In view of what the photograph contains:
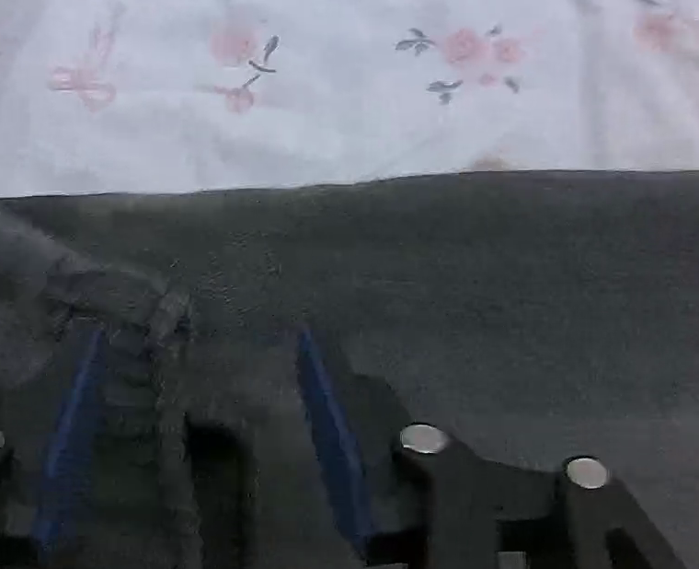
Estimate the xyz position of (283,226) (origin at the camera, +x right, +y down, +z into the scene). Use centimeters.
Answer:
(-2.1, -1.9, 18.1)

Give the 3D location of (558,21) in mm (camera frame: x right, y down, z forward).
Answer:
(97, -106, 215)

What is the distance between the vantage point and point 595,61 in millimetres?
207

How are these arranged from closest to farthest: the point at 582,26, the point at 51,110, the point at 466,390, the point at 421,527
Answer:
the point at 421,527, the point at 466,390, the point at 582,26, the point at 51,110

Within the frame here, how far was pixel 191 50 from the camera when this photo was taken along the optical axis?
24.7 centimetres

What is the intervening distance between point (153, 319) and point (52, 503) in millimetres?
112

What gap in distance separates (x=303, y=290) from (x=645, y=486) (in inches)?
5.01

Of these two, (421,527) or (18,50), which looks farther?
(18,50)

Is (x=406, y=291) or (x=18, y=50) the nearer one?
(x=406, y=291)

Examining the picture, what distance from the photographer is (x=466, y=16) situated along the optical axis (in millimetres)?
226

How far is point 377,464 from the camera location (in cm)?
8.4

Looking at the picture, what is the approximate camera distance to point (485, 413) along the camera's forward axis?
0.161 m

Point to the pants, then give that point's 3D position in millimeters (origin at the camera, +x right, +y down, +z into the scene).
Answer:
(546, 314), at (60, 10, 164)

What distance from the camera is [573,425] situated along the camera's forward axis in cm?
15.6

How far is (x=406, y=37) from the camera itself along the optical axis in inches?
9.06

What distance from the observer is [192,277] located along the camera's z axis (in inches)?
7.19

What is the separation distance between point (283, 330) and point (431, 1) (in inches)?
6.36

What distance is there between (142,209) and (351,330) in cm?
8.7
